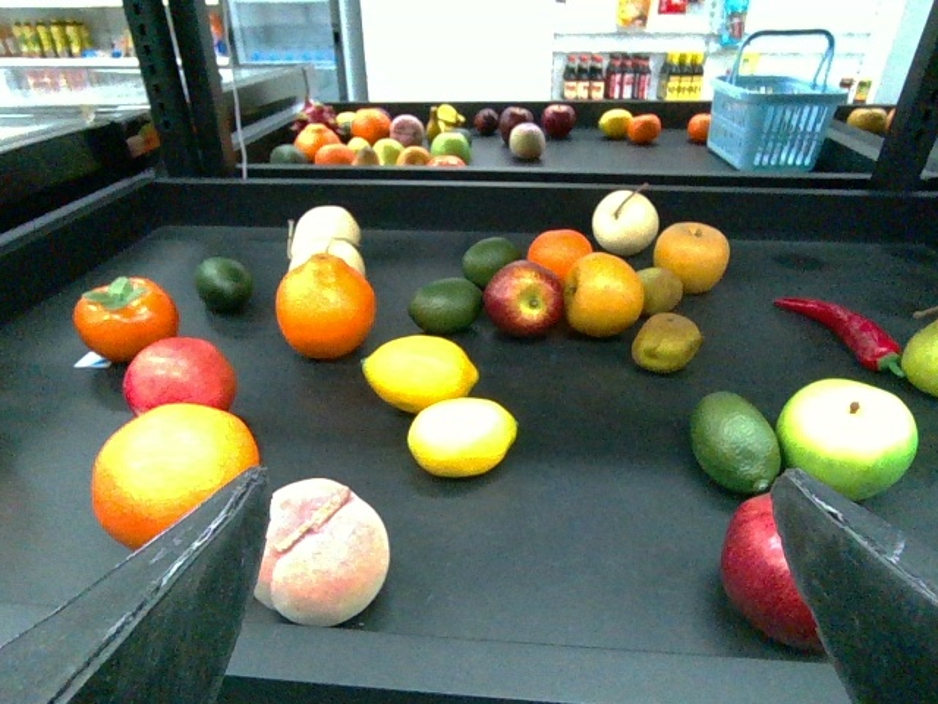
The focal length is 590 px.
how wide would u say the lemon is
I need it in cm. 8.6
